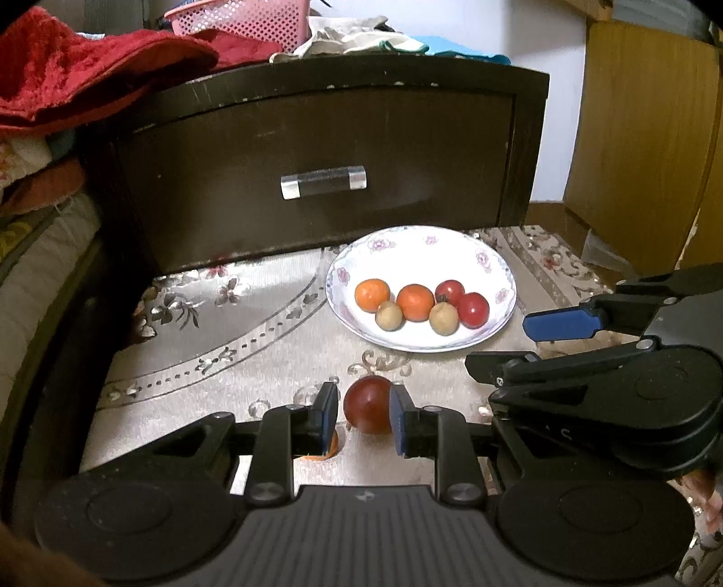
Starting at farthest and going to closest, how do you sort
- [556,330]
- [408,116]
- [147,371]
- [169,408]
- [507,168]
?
[507,168]
[408,116]
[147,371]
[169,408]
[556,330]

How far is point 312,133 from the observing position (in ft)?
1.007

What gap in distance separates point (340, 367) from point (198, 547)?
0.245 m

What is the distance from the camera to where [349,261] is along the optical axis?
34.9cm

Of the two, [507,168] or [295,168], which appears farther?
[507,168]

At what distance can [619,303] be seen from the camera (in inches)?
5.23

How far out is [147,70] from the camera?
212mm

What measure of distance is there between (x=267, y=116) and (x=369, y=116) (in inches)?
4.12

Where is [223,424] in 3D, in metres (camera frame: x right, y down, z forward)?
(-0.041, 0.032, 0.088)

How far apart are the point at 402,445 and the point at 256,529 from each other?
0.065 m

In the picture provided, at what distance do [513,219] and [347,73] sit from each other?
0.288 meters

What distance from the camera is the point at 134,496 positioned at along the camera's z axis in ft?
0.160

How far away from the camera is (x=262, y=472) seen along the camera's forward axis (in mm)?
66

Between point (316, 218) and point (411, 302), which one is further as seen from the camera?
point (316, 218)

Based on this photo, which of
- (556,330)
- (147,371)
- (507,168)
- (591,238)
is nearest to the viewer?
(556,330)

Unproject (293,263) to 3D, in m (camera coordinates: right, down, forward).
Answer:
(-0.083, -0.057, 0.385)

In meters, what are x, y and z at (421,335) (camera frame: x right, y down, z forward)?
(0.051, 0.020, 0.296)

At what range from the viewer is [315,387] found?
271mm

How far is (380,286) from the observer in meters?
0.307

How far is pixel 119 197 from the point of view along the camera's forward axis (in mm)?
298

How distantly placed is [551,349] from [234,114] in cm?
38.3

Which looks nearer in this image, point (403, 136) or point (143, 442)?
point (143, 442)

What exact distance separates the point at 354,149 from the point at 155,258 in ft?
0.913
